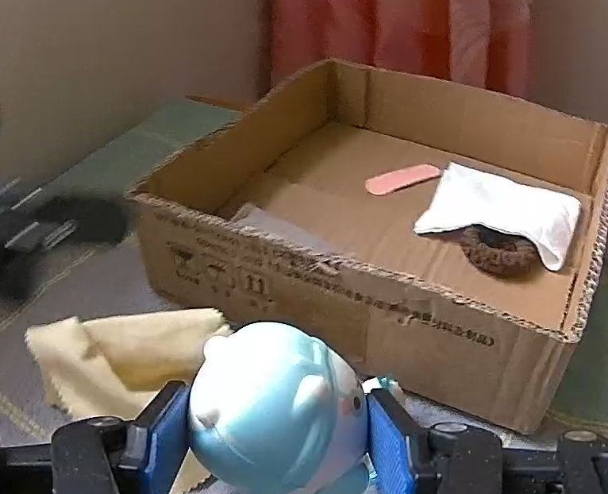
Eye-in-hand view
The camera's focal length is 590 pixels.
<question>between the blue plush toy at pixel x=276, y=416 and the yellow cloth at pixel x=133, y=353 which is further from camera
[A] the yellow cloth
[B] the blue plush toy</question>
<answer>[A] the yellow cloth</answer>
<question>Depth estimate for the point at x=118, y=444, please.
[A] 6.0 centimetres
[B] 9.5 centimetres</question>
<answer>[B] 9.5 centimetres</answer>
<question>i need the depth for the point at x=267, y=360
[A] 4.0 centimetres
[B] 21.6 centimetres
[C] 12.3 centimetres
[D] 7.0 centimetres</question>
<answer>[C] 12.3 centimetres</answer>
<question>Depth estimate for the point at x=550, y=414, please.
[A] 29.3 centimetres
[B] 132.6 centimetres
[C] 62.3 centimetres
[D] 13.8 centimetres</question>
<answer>[A] 29.3 centimetres</answer>
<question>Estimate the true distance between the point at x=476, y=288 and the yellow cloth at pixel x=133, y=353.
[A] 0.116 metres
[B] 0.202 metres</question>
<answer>[B] 0.202 metres</answer>
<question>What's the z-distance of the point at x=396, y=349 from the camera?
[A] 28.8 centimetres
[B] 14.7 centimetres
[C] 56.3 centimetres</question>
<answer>[A] 28.8 centimetres</answer>
